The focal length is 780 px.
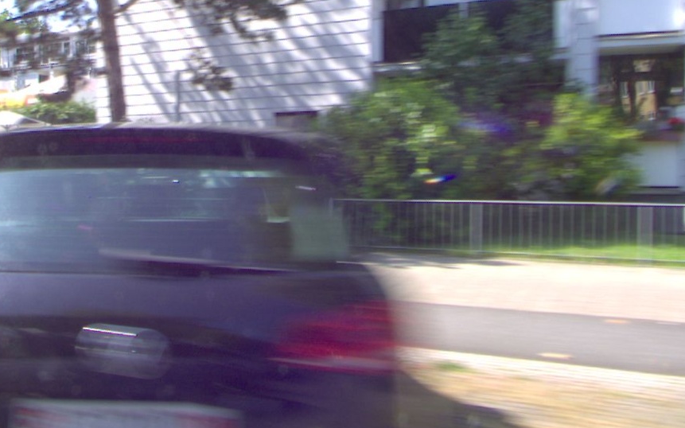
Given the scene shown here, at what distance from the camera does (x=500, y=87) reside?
15.1 m

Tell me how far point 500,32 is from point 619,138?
134 inches

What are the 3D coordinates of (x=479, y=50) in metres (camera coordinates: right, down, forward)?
(2.32, -2.78, 14.43)

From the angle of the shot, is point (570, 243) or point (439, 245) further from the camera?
point (570, 243)

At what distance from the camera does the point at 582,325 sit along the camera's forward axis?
25.6ft

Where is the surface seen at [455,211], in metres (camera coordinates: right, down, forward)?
(1.71, -0.05, 12.95)

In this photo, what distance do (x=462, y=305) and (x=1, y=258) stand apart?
6572 mm

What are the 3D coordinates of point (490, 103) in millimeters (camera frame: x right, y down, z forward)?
(2493, -1873, 14450)

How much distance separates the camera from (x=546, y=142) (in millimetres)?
13649

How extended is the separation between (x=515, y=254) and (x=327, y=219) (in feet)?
32.2

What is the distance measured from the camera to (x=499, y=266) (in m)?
11.3

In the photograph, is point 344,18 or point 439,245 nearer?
point 439,245

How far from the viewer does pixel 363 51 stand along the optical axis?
1828cm

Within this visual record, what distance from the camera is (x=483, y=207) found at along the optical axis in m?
13.3

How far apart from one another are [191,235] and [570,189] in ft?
40.7

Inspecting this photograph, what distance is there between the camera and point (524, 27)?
15776mm

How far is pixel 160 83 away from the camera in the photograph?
20298mm

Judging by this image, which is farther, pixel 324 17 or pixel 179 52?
pixel 179 52

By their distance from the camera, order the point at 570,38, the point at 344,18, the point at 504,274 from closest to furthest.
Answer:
the point at 504,274 → the point at 570,38 → the point at 344,18

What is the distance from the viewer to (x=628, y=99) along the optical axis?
18.9 m

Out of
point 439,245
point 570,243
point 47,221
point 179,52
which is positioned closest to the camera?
point 47,221

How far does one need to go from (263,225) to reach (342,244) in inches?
9.9

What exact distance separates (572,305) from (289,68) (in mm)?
11582
